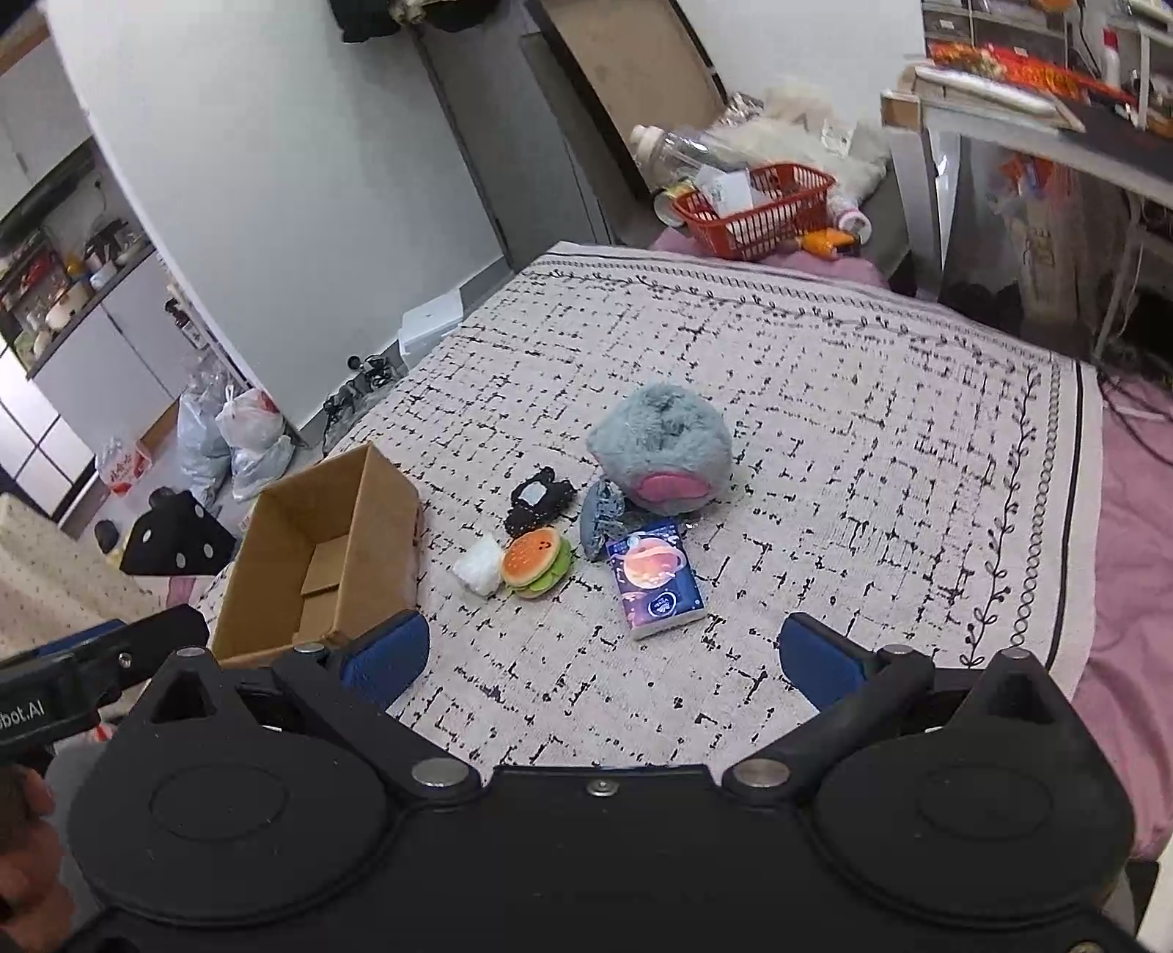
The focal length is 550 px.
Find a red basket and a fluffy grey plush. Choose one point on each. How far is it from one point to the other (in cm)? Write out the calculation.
Red basket: at (747, 236), depth: about 62.4 cm
Fluffy grey plush: at (666, 445), depth: about 35.5 cm
Offset across the image: about 31.9 cm
Depth offset = 62.4 - 35.5 = 26.9 cm
Straight-line distance = sqrt(offset across the image^2 + depth offset^2) = sqrt(31.9^2 + 26.9^2) = 41.7 cm
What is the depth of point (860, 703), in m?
0.07
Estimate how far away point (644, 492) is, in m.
0.37
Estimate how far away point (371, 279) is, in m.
1.43
